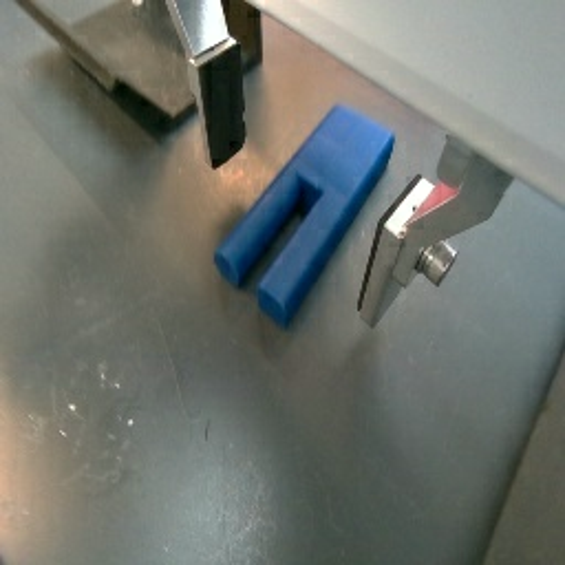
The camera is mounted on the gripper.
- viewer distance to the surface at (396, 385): 13.6 centimeters
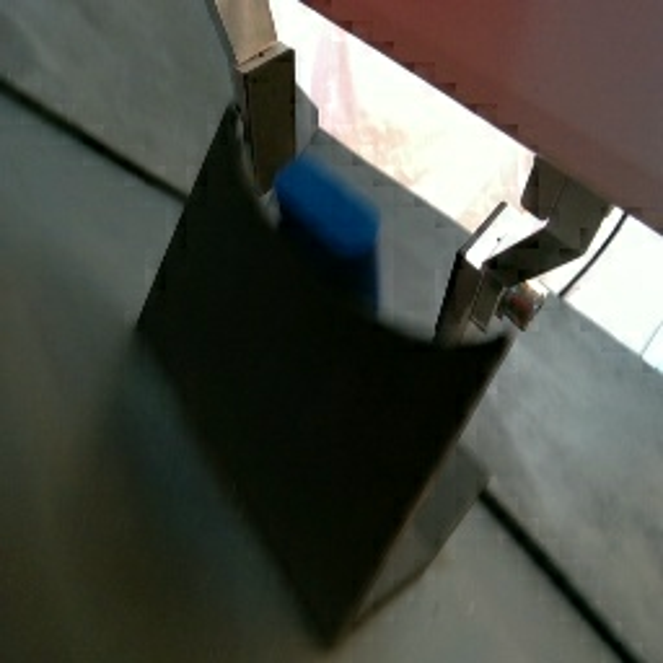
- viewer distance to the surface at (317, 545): 11.0 centimeters
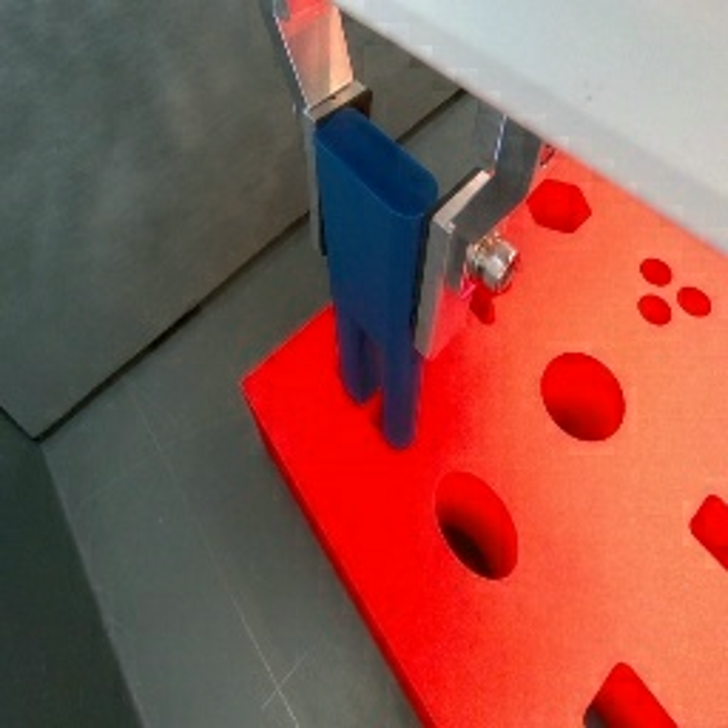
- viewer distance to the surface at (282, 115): 31.5 centimeters
